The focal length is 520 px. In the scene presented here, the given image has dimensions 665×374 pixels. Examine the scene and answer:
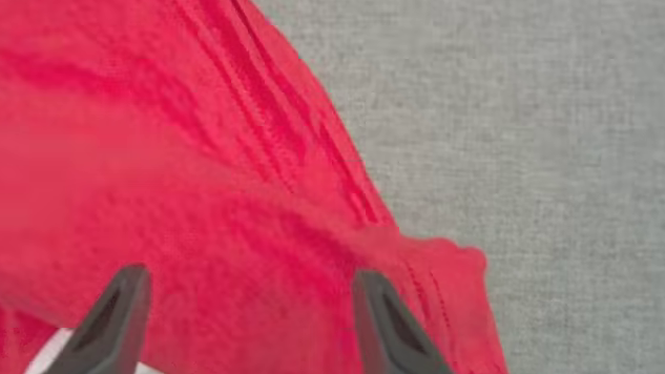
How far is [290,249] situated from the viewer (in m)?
0.153

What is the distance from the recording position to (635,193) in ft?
0.598

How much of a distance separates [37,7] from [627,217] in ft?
0.684

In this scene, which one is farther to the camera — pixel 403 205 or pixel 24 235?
pixel 403 205

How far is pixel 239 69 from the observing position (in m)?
0.171

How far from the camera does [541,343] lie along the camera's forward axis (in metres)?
0.175

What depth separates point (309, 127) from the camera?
0.171 meters

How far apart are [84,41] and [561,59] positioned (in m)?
0.158

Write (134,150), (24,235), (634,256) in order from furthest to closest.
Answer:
(634,256) > (134,150) > (24,235)

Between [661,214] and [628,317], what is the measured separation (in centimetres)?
3.4

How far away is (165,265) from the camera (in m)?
0.148

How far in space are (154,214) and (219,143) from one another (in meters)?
0.033

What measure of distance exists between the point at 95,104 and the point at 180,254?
0.061m

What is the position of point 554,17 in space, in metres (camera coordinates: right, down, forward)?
(0.070, -0.054, 0.187)

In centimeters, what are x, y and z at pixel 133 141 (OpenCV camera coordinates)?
(-6.3, -1.5, 15.8)

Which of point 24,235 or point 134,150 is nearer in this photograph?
point 24,235

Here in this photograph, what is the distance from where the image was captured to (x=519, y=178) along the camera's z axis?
17.9 centimetres

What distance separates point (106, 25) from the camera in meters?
0.170

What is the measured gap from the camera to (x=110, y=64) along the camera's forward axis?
0.553 feet

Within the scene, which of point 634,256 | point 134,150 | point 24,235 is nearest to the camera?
point 24,235

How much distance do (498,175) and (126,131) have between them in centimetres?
12.1

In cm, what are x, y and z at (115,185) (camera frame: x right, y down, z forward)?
(-6.5, -0.1, 14.8)

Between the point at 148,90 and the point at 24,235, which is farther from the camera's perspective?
the point at 148,90
